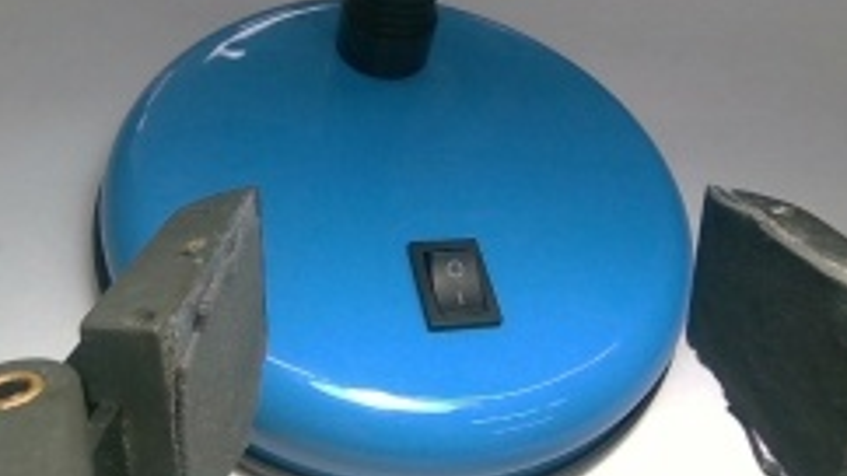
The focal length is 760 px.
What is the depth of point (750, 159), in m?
0.233
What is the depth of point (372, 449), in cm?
13.7
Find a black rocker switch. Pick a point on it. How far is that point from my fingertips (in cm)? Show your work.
Where the fingertips would meet: pixel (471, 274), depth ~ 11.2 cm
Black rocker switch: pixel (449, 274), depth ~ 15.3 cm
Ahead = object depth - fingertip depth = 15.3 - 11.2 = 4.1 cm
Right of the fingertips ~ 0.0 cm
Down from the fingertips ~ 0.2 cm
Distance = sqrt(ahead**2 + right**2 + down**2) = sqrt(4.1**2 + 0.0**2 + 0.2**2) = 4.1 cm
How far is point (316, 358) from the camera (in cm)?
14.0
